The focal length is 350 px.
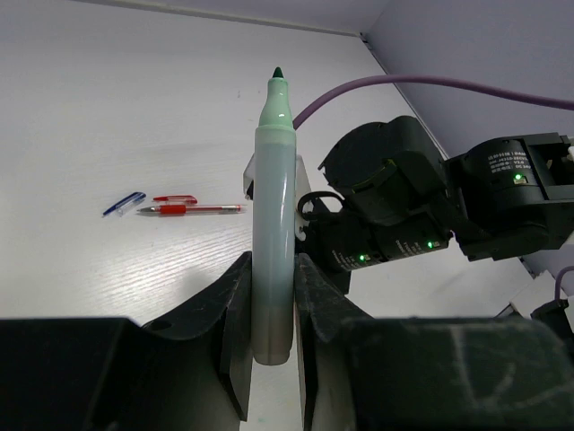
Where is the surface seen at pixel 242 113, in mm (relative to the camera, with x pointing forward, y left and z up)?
(553, 74, 169)

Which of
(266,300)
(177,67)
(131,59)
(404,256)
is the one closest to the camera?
(266,300)

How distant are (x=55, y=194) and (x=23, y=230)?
0.048 meters

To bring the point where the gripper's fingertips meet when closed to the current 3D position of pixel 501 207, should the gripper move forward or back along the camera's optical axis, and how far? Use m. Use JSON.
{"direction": "forward", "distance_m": 0.083}

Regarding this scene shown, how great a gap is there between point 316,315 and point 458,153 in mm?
862

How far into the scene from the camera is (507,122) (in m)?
0.734

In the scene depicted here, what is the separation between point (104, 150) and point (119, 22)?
0.250 m

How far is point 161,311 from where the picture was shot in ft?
1.174

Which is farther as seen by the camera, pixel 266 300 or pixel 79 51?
pixel 79 51

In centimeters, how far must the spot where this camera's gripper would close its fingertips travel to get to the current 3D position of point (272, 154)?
5.0

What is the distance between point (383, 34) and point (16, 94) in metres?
0.836

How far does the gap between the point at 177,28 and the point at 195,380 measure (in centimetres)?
66.1

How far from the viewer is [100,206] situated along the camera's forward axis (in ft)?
1.248

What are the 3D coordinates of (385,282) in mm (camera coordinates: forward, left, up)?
(518, -141, -91)

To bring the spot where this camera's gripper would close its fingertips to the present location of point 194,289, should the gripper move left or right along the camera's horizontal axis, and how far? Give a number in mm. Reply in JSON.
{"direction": "left", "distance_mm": 98}

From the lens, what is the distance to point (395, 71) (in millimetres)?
911

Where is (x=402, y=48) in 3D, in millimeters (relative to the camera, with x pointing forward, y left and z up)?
(882, -285, 437)

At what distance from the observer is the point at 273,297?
0.113m

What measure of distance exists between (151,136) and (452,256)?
529 millimetres

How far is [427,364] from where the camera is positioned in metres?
0.032

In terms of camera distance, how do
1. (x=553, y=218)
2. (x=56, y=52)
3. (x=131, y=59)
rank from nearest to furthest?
1. (x=553, y=218)
2. (x=56, y=52)
3. (x=131, y=59)

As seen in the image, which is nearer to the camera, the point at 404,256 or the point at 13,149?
the point at 404,256

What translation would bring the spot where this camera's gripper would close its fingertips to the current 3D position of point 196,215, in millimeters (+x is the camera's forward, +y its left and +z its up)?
(279, 107, 22)

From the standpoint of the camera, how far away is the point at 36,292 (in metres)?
0.315

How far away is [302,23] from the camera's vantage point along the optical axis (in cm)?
81.1

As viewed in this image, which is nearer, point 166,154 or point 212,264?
point 212,264

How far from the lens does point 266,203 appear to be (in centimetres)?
11.6
